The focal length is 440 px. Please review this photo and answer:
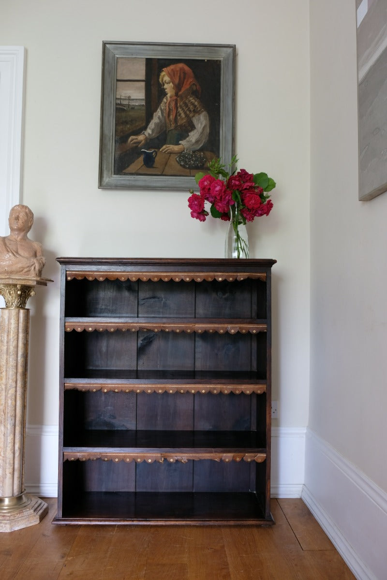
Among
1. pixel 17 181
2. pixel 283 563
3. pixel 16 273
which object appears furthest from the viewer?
pixel 17 181

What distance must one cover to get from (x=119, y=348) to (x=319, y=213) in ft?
4.07

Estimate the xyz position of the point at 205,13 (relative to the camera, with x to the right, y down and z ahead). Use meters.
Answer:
(0.07, -1.53, 2.41)

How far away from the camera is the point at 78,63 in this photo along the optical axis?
2.40 m

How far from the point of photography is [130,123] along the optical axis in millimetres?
2375

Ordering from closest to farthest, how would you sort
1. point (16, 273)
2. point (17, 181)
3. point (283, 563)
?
point (283, 563) < point (16, 273) < point (17, 181)

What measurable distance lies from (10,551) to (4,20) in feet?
8.64

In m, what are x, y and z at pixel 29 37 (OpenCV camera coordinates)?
(-0.90, -1.39, 2.39)

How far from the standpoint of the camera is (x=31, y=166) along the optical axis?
93.7 inches

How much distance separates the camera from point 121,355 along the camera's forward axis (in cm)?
226

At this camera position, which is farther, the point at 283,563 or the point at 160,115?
the point at 160,115

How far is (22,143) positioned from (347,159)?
1.69 m

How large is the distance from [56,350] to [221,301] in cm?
92

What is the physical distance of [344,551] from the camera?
5.54 ft

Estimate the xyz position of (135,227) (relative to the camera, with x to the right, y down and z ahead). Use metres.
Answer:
(-0.31, -0.34, 2.37)

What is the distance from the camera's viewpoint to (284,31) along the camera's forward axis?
2.43 meters

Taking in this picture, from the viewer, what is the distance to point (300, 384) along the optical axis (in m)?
2.36

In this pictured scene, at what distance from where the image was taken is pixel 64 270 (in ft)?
6.43

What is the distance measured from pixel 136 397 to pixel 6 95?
1.78m

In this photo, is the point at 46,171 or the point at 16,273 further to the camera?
the point at 46,171

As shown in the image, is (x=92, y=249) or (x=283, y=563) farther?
(x=92, y=249)

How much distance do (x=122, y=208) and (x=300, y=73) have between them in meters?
1.25

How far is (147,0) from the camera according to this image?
2408 millimetres
